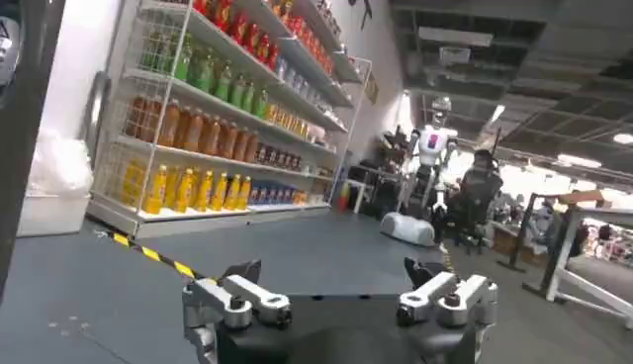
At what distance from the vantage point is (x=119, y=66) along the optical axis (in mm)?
1449

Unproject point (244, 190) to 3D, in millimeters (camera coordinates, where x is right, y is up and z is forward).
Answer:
(-532, -14, 2310)

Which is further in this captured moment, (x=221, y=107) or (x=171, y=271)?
(x=221, y=107)

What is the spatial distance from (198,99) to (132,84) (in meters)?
0.311

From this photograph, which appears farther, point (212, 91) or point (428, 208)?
point (428, 208)

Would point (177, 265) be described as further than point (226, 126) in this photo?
No

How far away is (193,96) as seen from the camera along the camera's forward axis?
165.5cm

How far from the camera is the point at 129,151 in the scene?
59.10 inches

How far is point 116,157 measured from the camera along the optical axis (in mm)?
1511

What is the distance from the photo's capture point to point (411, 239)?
12.785ft

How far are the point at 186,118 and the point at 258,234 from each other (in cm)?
92.9

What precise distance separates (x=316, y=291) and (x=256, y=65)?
1.378m

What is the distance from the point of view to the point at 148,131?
57.99 inches

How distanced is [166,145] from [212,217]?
61.0cm

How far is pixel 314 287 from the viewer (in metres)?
1.585

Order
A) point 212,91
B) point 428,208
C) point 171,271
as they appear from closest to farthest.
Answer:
point 171,271 < point 212,91 < point 428,208

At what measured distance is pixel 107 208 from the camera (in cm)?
146.8

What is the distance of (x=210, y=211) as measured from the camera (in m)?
2.006

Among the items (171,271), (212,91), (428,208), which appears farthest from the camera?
(428,208)

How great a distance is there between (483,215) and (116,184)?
4.391 meters

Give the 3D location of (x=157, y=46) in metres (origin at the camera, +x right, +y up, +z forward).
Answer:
(-0.746, 0.648, 1.490)

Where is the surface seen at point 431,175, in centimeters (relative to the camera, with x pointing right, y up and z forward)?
(133.5, 15.4, 392.6)

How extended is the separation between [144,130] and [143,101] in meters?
0.137
